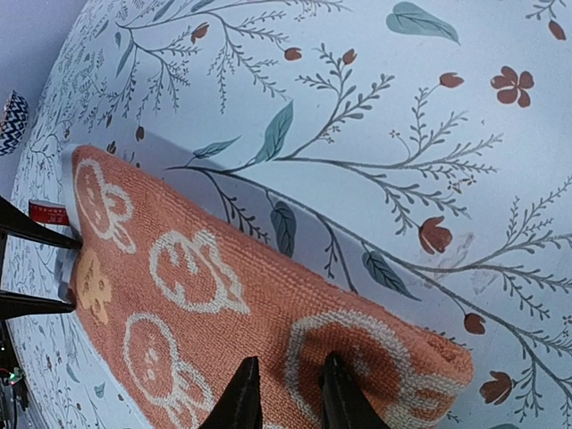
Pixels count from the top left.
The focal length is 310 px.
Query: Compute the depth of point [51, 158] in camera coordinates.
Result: Its depth is about 27.3 centimetres.
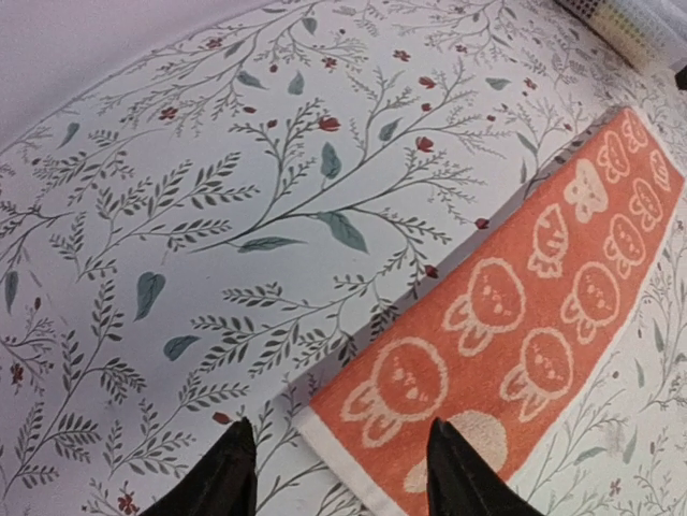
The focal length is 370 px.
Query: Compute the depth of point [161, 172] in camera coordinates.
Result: Its depth is about 23.3 centimetres.
